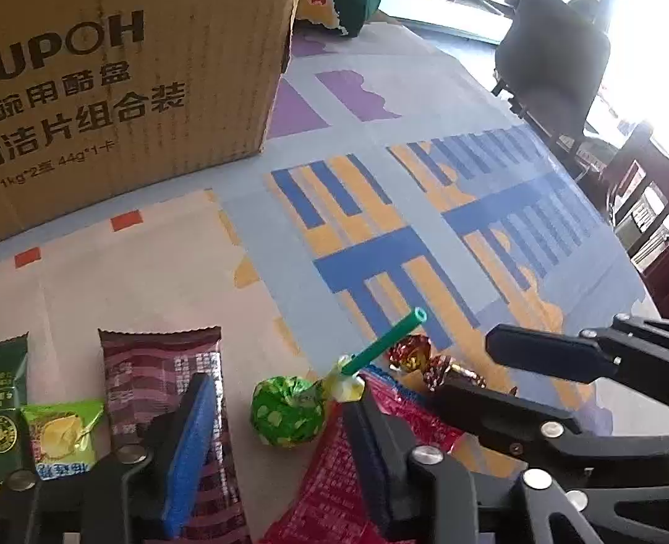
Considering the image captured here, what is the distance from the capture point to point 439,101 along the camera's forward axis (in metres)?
0.288

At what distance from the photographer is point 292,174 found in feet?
0.638

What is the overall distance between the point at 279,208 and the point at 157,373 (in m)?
0.097

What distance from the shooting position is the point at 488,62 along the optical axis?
2385 millimetres

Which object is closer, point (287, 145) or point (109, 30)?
point (109, 30)

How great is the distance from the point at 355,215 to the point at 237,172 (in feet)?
0.209

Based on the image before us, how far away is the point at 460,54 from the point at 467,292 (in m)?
2.735

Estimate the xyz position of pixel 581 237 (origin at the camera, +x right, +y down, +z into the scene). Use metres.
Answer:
(0.197, -0.028, 0.255)

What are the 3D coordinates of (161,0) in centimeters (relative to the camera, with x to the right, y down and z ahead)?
(-5.1, -8.8, 8.9)

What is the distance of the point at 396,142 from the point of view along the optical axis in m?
0.237

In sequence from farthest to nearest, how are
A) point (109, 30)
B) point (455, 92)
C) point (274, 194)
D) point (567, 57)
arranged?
point (567, 57), point (455, 92), point (274, 194), point (109, 30)

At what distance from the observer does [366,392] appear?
0.104m

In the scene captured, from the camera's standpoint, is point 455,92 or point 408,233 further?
point 455,92

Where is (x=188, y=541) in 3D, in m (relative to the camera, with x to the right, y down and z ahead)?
(-0.043, 0.086, 0.092)

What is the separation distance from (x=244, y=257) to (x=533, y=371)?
0.138m

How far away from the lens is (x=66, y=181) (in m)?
0.127

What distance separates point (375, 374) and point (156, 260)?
4.01 inches

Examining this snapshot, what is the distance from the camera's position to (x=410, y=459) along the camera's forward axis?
7.8 centimetres

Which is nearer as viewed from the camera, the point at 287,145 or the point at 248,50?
the point at 248,50

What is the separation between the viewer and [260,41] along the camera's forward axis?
127mm

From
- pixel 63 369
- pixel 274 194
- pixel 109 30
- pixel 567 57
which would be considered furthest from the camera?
pixel 567 57

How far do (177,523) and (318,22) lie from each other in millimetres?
344

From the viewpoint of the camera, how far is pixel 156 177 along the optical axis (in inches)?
6.34
